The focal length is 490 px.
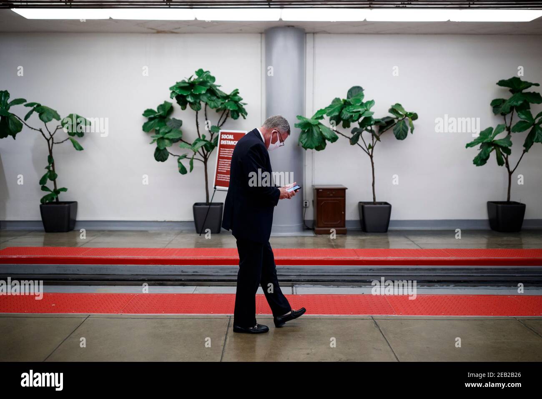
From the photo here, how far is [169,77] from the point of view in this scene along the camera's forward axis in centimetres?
825

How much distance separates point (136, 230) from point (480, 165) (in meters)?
5.61

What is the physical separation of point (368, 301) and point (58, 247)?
14.0 feet

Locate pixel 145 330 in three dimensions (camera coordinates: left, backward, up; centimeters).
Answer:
(101, -397, -105)

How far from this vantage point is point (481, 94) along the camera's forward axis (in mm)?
8328

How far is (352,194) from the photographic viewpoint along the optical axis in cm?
840

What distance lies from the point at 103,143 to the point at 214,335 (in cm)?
547

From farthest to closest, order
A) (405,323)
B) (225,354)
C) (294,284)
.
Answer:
(294,284)
(405,323)
(225,354)

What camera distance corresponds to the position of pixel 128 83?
8258 millimetres

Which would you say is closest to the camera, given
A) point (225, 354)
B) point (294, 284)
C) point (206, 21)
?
point (225, 354)

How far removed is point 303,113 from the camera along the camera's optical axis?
817 cm

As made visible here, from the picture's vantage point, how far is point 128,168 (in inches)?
330

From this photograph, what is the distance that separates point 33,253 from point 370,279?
4.17 m

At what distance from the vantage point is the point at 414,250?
660 centimetres

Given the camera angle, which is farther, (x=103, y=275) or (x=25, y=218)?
(x=25, y=218)

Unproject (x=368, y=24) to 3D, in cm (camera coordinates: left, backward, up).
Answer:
(-148, -752, 265)

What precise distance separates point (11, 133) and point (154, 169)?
221 centimetres

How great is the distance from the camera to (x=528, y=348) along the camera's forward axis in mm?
3609

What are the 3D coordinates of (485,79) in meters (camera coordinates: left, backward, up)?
(-3.61, -8.31, 2.02)

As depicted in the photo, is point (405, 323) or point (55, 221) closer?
point (405, 323)

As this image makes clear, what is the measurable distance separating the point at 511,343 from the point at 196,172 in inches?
228

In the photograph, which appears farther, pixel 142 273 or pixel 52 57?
pixel 52 57
